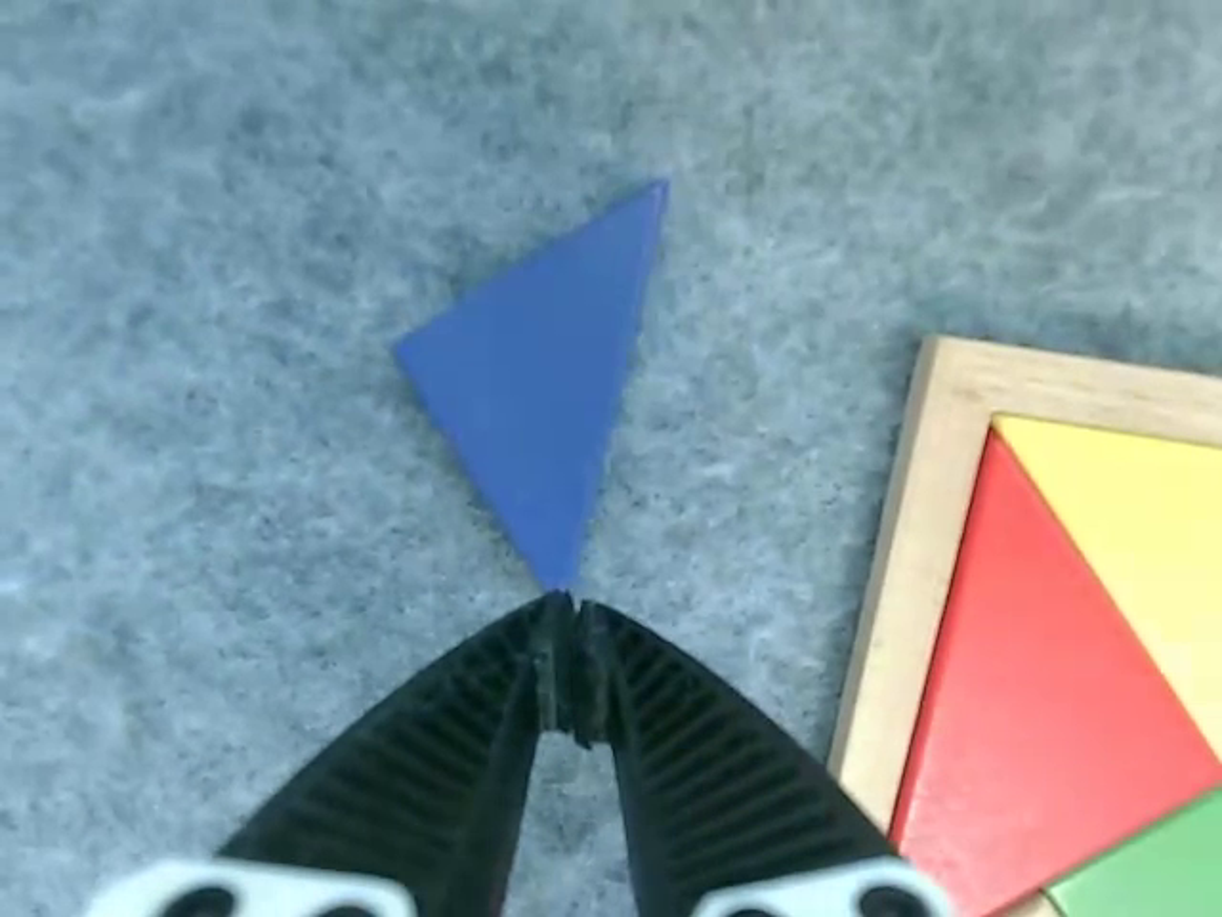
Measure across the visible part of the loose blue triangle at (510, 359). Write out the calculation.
Real size ≈ 3.4 cm
Opposite edges: (407, 333), (621, 388)
Apparent size = √((621 − 407)² + (388 − 333)²) = 221 px
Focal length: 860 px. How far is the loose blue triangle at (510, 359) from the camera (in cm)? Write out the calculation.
Distance = focal length × real size / apparent size = 860 × 3.4 / 221 = 13.2 cm
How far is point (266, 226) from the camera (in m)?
0.13
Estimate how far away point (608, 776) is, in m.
0.15
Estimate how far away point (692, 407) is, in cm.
13.6
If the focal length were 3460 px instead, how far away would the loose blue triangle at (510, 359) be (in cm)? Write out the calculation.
Distance = focal length × real size / apparent size = 3460 × 3.4 / 221 = 53.2 cm
